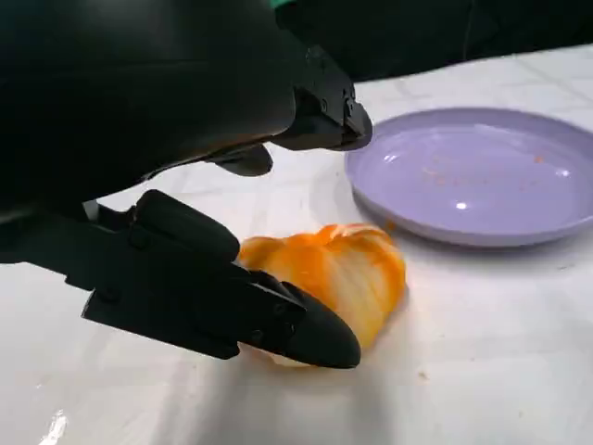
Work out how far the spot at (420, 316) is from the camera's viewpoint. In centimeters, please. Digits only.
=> 20.8
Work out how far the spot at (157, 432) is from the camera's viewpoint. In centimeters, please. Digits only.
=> 17.4
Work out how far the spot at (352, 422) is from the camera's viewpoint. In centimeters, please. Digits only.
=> 16.7
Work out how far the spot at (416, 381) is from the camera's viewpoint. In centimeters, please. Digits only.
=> 17.8
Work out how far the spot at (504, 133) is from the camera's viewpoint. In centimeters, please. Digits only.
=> 33.9
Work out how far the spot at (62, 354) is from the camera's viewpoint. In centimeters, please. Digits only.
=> 21.8
